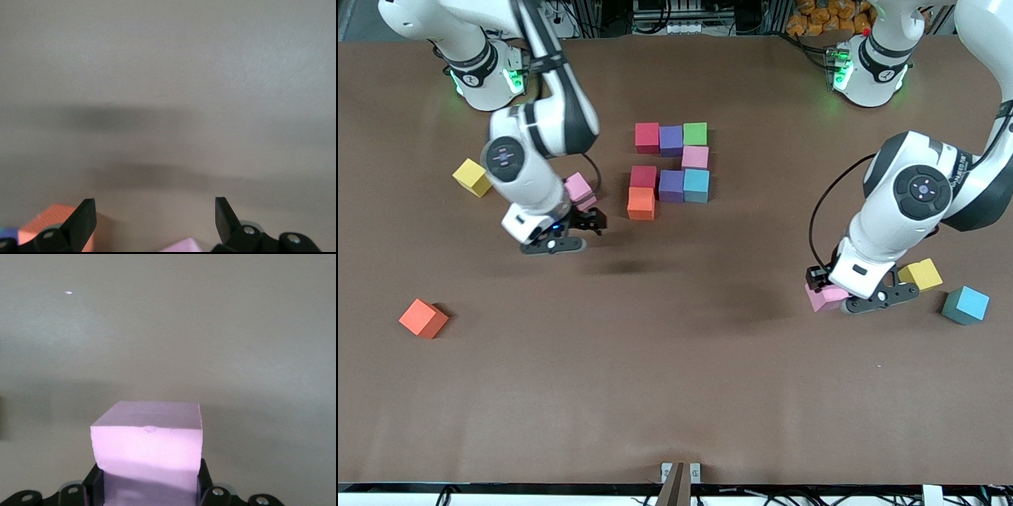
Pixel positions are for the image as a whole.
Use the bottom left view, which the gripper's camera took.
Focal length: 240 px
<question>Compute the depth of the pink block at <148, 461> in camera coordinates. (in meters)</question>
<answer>0.129m</answer>
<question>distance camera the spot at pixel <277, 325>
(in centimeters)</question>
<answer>34.5cm</answer>
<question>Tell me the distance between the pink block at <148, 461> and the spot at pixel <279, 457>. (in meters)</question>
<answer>0.303m</answer>
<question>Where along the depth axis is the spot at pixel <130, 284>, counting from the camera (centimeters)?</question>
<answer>33.3cm</answer>
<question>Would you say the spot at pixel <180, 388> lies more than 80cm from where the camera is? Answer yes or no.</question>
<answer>no</answer>
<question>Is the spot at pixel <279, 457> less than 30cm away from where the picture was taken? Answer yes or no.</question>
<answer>no</answer>
